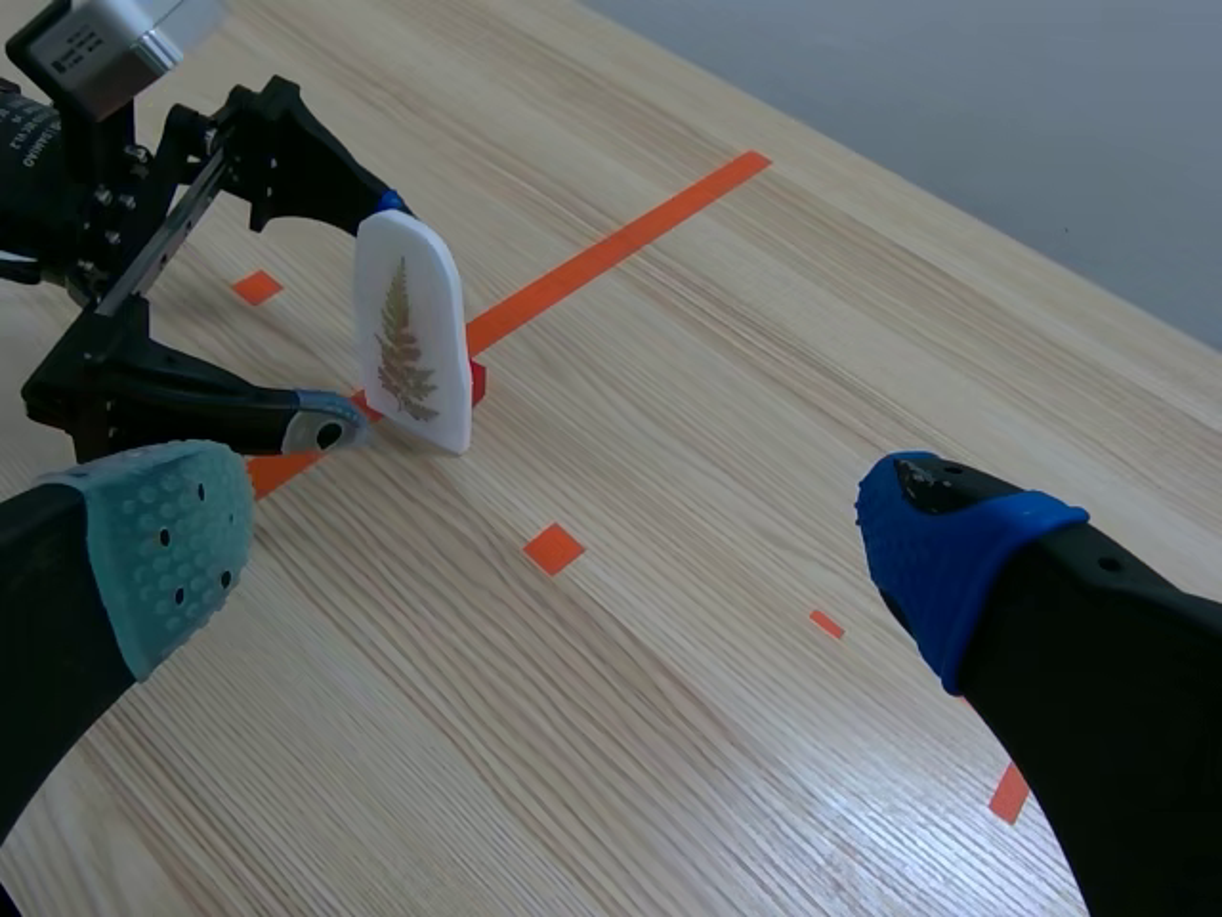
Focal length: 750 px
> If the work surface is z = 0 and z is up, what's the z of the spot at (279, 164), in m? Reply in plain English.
It's 0.09 m up.
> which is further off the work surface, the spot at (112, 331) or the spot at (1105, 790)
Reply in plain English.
It's the spot at (1105, 790).
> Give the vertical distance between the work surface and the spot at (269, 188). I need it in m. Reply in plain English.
Its height is 0.08 m.
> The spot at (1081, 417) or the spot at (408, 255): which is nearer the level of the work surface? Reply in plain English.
It's the spot at (1081, 417).
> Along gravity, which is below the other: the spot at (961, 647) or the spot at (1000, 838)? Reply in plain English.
The spot at (1000, 838) is lower.
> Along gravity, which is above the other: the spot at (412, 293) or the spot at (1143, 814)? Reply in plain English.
The spot at (1143, 814) is higher.
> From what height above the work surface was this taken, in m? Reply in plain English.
The camera is at 0.29 m.
